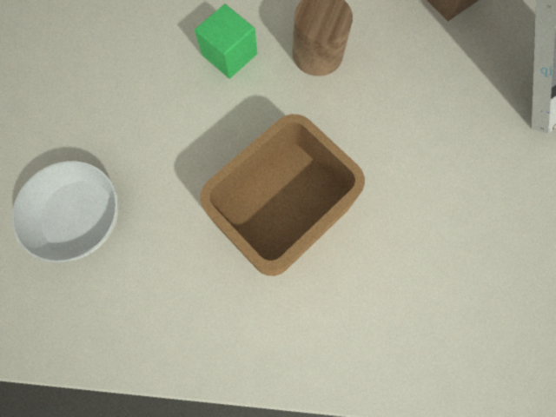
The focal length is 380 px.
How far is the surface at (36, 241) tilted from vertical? About 28°.
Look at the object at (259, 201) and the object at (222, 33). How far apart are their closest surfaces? About 7.6 centimetres.
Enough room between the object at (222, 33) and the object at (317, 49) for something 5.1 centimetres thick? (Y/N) N.
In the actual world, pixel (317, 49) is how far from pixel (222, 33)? About 7.8 centimetres.
